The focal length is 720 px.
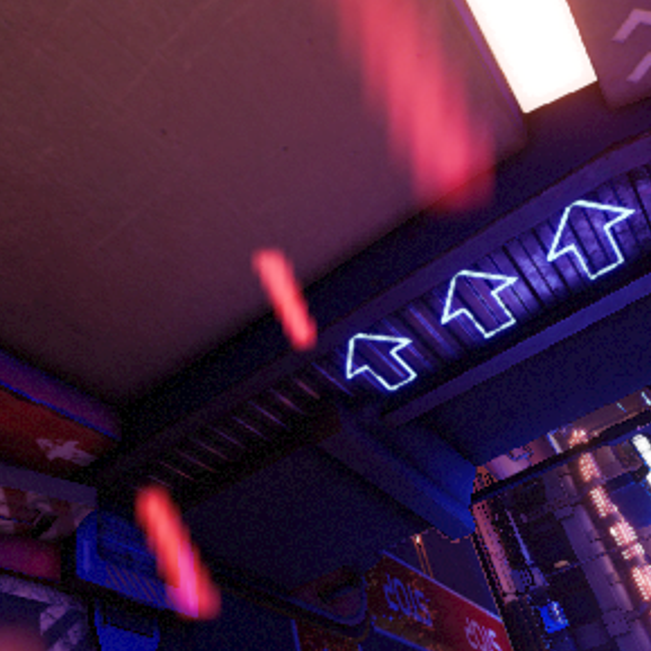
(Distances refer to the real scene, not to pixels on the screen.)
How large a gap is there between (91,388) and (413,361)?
443cm

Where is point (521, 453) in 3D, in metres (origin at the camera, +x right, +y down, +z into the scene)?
(12.12, 8.37, 46.73)

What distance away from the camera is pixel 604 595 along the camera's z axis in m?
28.3

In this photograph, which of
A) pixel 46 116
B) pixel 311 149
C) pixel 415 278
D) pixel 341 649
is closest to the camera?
pixel 46 116

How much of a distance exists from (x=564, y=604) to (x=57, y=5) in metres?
29.8

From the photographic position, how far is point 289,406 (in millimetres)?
10028

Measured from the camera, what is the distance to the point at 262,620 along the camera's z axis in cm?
1285

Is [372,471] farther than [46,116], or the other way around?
[372,471]

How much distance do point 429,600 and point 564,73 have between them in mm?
16200

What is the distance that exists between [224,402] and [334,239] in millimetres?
2503

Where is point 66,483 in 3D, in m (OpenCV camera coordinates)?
(-3.41, 2.08, 8.95)

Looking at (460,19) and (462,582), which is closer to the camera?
(460,19)

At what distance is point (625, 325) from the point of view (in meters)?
10.4

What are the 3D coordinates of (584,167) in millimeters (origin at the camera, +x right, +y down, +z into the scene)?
(2553, -1528, 7903)

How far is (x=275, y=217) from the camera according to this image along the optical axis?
8.34 m

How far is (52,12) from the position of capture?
6012 mm

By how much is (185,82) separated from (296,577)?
9497 millimetres

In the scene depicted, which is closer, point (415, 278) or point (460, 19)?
point (460, 19)

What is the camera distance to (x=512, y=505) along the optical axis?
107 ft

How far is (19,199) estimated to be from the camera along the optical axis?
725 cm

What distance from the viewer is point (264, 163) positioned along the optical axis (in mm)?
7787

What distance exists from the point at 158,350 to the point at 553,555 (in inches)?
1028

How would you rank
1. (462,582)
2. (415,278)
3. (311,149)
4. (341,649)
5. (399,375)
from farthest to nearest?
(462,582) > (341,649) > (399,375) > (415,278) > (311,149)
